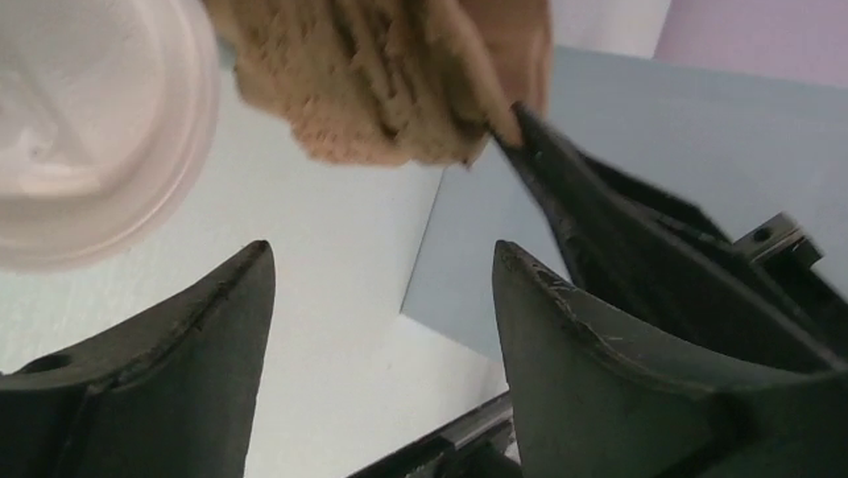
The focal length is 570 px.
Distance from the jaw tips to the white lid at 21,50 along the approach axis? 3.5 cm in the pointing direction.
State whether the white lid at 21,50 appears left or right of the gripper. Should be left.
